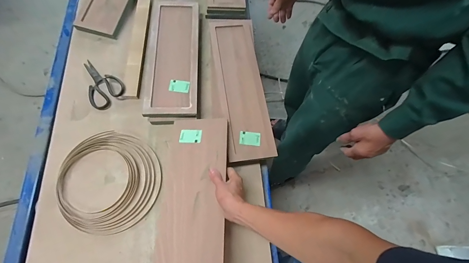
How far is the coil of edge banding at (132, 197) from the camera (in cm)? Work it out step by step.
Edges: (56, 182), (162, 182)
Real span ≈ 28.9 cm
Apparent span = 162 − 56 = 106 px
Focal length ≈ 230 px
Distance from the camera = focal length × real span / apparent span = 230 × 28.9 / 106 = 62.7 cm
